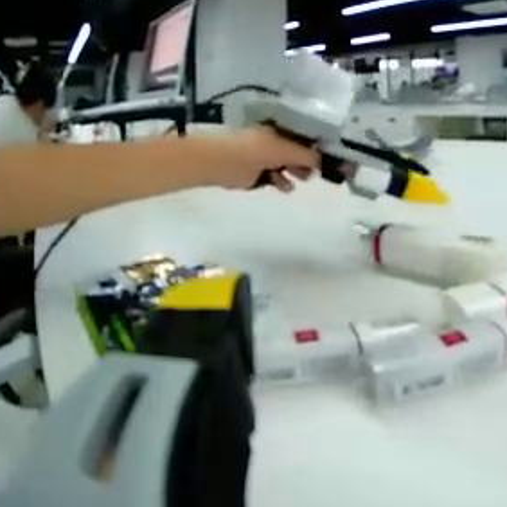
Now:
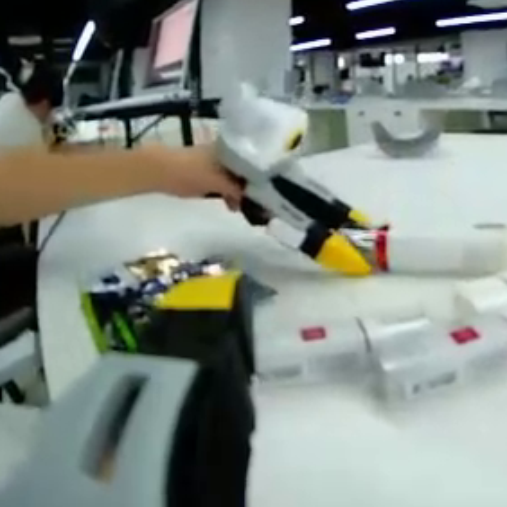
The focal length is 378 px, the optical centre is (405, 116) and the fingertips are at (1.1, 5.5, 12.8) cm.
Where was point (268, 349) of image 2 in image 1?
[264, 351]
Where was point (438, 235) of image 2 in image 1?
[429, 243]
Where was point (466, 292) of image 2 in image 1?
[456, 296]
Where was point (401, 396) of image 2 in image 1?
[391, 397]
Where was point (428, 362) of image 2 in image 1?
[417, 364]
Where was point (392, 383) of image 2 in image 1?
[382, 385]
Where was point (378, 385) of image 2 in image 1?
[369, 387]
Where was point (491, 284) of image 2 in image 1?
[480, 290]
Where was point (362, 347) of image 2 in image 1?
[354, 350]
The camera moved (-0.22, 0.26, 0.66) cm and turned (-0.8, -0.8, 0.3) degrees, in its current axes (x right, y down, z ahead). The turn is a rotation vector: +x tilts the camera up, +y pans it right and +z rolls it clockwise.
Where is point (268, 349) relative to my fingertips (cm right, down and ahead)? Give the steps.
Same point in image 1: (264, 351)
Lens distortion: too large to triangulate
Estimated depth ≈ 17.0 cm
Right of the camera ≈ -7.6 cm
Down from the camera ≈ 12.9 cm
Offset = (right, down, depth) - fingertips = (-7.6, 12.9, 17.0) - (1.1, 5.5, 12.8) = (-8.7, 7.4, 4.2) cm
If I closed now, would that point be between the fingertips? no
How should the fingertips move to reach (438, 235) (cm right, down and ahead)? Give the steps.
Same point in image 1: (429, 243)
Lens distortion: small
Corrected for the turn = (429, 243) rotated by (0.8, 0.8, -0.3) degrees = (435, 237)
Disparity in x = 435 - 438 = -3 px, too small to triangulate
Estimated depth ≈ 32.5 cm
Right of the camera ≈ 2.9 cm
Down from the camera ≈ 10.7 cm
Offset = (right, down, depth) - fingertips = (2.9, 10.7, 32.5) - (1.1, 5.5, 12.8) = (1.8, 5.2, 19.7) cm
If I closed now, would that point be between the fingertips? no
